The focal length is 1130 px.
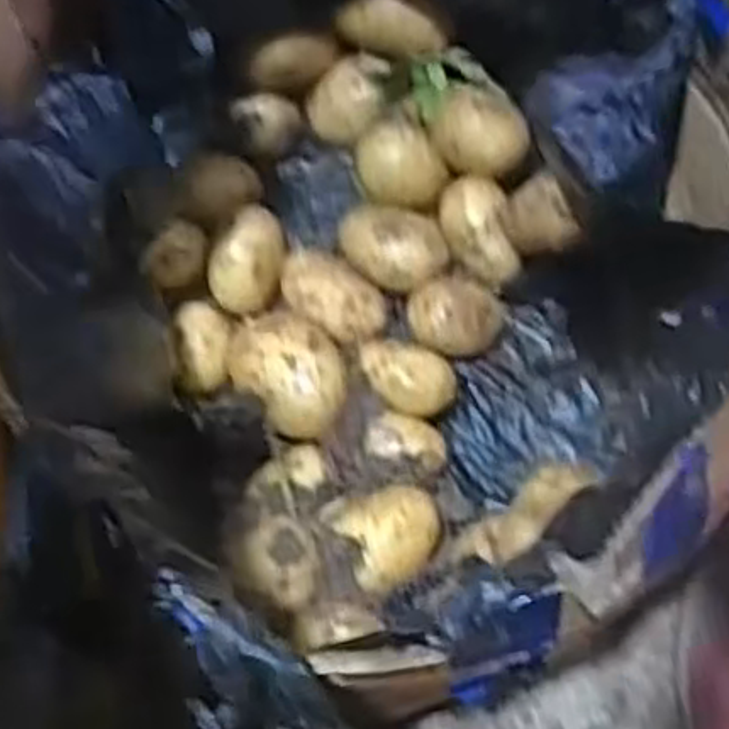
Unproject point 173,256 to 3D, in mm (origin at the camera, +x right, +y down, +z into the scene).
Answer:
(-133, -75, 779)

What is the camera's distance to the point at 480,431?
0.78 m

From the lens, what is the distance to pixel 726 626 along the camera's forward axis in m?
0.69

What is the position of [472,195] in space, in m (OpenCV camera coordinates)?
(0.074, -0.116, 0.778)

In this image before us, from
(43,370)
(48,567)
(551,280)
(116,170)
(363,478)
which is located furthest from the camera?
(551,280)

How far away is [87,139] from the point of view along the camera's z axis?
60.7 centimetres

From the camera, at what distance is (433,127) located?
789 mm

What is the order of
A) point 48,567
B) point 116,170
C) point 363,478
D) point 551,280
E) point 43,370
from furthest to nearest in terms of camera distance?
1. point 551,280
2. point 363,478
3. point 116,170
4. point 43,370
5. point 48,567

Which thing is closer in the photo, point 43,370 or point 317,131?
point 43,370

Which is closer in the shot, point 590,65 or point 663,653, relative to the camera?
point 590,65

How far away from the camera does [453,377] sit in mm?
756

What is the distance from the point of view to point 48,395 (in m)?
0.54

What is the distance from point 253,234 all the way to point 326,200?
0.322 ft

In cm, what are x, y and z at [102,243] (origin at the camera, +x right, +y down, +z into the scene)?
(-15.2, -7.0, 65.1)

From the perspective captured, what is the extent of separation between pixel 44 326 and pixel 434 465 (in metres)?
0.28

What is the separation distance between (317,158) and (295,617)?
35.2 cm

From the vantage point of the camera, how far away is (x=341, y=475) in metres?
0.74

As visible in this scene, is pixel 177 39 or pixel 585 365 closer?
pixel 177 39

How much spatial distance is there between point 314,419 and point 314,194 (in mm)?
203

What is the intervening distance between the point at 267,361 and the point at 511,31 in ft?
0.89

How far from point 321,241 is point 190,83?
205 mm

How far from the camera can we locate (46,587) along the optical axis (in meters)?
0.49

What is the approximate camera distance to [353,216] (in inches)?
31.19
